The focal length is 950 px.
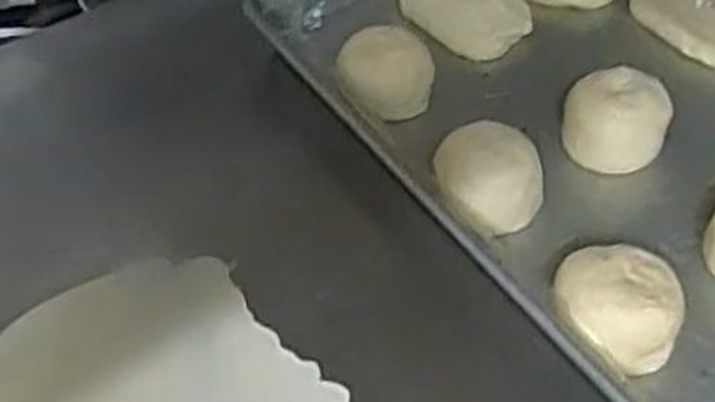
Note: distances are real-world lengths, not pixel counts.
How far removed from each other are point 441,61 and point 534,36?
75 mm

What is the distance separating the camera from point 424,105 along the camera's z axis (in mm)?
671

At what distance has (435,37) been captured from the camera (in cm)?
70.4

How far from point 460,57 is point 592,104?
0.13 metres

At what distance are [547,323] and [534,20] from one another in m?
0.31

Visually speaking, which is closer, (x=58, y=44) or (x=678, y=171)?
(x=678, y=171)

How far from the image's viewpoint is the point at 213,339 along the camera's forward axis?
56.9 cm

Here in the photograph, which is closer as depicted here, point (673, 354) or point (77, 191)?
point (673, 354)

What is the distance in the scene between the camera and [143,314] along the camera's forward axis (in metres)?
0.59

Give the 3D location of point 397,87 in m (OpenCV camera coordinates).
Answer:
(0.028, -0.079, 0.659)

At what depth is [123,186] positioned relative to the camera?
0.84 meters

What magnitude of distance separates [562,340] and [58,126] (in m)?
0.49

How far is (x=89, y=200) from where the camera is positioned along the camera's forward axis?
33.52 inches

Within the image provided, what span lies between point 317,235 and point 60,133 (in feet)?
0.77

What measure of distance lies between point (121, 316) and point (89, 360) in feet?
0.10

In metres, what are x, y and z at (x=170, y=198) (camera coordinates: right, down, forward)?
(-0.166, -0.002, 0.847)

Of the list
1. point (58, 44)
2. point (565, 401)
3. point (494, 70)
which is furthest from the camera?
point (58, 44)

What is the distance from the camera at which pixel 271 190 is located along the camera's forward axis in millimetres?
832

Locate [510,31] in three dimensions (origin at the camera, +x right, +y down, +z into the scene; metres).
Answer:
(0.112, -0.124, 0.695)

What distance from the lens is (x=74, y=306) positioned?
1.950ft

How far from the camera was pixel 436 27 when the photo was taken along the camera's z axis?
0.70 meters

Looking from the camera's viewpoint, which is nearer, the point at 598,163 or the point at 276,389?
the point at 276,389

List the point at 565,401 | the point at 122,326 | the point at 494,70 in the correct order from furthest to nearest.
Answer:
the point at 494,70 → the point at 122,326 → the point at 565,401
